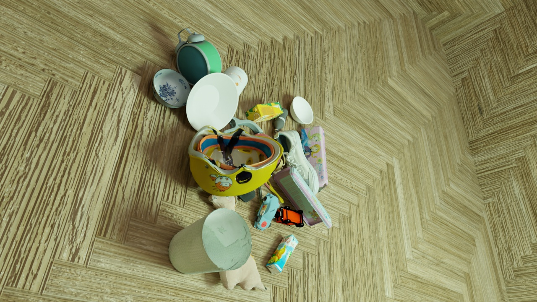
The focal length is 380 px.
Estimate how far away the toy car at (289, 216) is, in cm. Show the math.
Opposite edges: (274, 215), (304, 223)
Real size ≈ 9.3 cm
Apparent size = √((304 - 274)² + (223 - 215)²) = 31 px
Depth = focal length × real size / apparent size = 380 × 9.3 / 31 = 114.0 cm
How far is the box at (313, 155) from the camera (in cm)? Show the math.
Opposite edges: (311, 127), (319, 191)
Real size ≈ 23.1 cm
Apparent size = √((319 - 311)² + (191 - 127)²) = 64 px
Depth = focal length × real size / apparent size = 380 × 23.1 / 64 = 137.2 cm
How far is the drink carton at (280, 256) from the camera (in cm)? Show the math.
Opposite edges: (293, 234), (271, 273)
Real size ≈ 12.7 cm
Apparent size = √((293 - 271)² + (273 - 234)²) = 45 px
Depth = focal length × real size / apparent size = 380 × 12.7 / 45 = 107.2 cm
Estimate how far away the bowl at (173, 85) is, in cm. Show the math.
Opposite edges: (170, 69), (170, 108)
Real size ≈ 10.5 cm
Apparent size = 108 - 69 = 39 px
Depth = focal length × real size / apparent size = 380 × 10.5 / 39 = 102.3 cm
